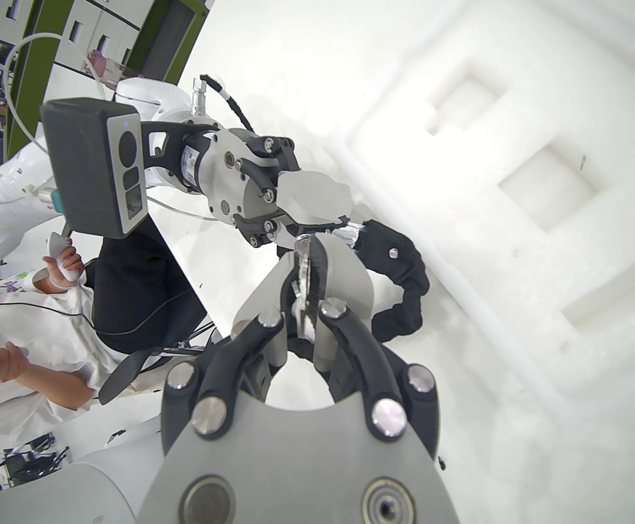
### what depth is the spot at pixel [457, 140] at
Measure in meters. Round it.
~0.18 meters

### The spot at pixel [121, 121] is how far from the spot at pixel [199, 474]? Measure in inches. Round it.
~6 inches

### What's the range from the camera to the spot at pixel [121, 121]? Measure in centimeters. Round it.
~11 centimeters

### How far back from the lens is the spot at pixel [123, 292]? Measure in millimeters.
~516 millimeters

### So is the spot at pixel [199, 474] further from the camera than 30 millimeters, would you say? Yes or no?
Yes

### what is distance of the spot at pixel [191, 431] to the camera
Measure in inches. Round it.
~2 inches

